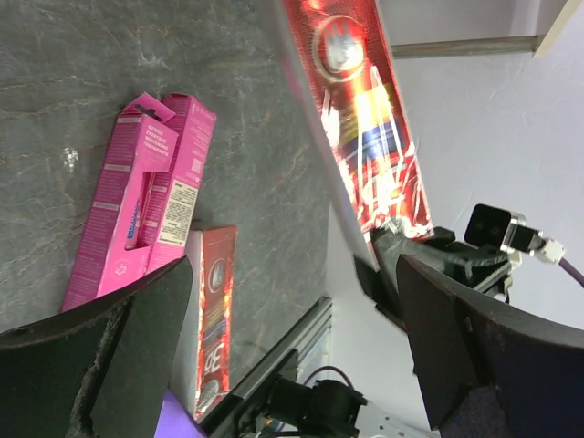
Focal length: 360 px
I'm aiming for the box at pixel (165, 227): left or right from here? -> left
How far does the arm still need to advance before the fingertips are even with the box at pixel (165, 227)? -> 10.5 centimetres ahead.
